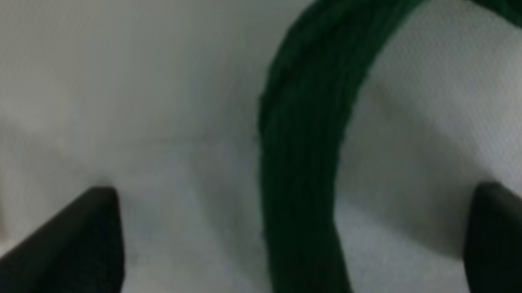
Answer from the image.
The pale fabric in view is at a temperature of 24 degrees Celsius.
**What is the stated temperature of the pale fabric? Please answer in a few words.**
24 degrees Celsius

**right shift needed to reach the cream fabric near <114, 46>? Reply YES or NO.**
NO

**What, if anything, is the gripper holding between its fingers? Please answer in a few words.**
Nothing; the fingers are apart.

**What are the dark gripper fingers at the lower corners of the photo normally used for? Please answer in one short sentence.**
They are normally used for grasping and picking up objects.

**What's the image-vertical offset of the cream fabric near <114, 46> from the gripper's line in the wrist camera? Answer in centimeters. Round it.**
4 up

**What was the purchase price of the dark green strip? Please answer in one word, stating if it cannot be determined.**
Unknown

